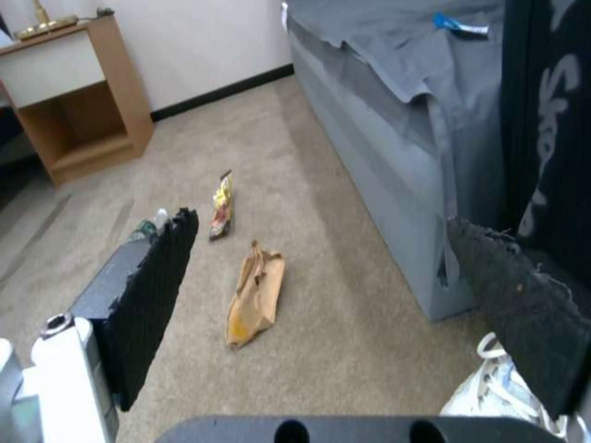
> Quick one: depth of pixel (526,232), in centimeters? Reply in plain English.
Along the camera's viewing axis, pixel (526,232) is 32.1 centimeters out.
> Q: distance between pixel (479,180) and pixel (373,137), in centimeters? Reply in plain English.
Between pixel (479,180) and pixel (373,137), the distance is 24.2 centimeters.
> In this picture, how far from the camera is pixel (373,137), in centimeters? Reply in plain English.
The camera sees pixel (373,137) at a depth of 56.1 centimeters.
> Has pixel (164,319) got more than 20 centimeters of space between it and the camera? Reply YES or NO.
NO.
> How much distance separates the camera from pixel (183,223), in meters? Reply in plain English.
Pixel (183,223) appears at a camera distance of 0.106 meters.
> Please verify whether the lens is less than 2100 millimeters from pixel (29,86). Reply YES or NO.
YES.
